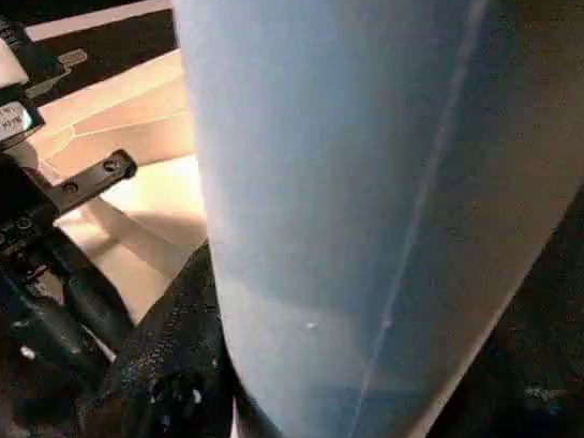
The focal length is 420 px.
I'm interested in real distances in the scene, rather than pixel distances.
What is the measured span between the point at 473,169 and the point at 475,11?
15mm

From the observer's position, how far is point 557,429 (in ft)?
0.21

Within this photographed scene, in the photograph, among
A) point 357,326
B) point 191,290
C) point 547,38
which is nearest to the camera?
point 547,38

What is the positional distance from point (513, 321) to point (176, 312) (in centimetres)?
6.3

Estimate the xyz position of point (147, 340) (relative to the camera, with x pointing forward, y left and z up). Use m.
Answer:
(0.074, 0.025, -0.021)

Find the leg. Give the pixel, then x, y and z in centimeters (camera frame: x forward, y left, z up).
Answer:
[378, 187], at (4.6, -0.9, 0.3)

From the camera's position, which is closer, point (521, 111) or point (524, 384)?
point (521, 111)

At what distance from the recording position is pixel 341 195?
0.05m

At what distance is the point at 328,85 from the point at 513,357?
0.06 m

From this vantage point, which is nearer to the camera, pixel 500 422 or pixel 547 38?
pixel 547 38

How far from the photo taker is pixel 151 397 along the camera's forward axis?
64 millimetres

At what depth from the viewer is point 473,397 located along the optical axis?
7.6 cm

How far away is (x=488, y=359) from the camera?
7.5cm

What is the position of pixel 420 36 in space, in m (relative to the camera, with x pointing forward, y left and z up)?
(0.037, -0.011, 0.016)

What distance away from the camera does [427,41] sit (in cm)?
3.7

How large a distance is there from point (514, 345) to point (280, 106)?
62mm

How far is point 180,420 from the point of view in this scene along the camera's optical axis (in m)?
0.07

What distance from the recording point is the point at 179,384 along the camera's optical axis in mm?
67
